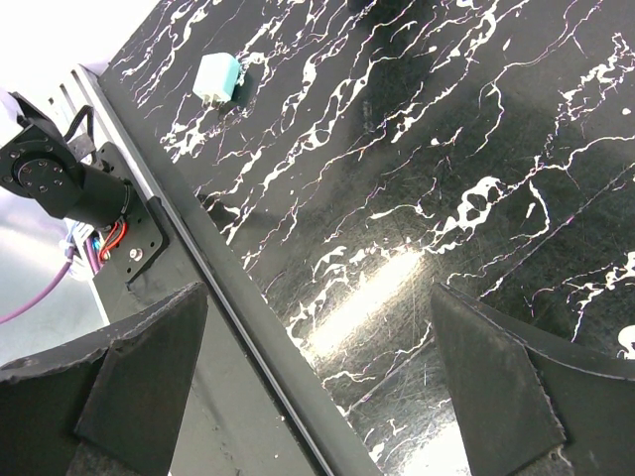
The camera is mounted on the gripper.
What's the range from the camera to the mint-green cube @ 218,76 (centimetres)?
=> 41.2cm
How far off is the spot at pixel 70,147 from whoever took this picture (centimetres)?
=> 39.6cm
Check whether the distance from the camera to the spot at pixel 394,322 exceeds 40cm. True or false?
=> false
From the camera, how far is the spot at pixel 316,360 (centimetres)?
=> 30.9cm
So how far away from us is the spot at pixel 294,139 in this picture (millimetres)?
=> 376mm
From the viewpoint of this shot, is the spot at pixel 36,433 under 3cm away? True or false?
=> false
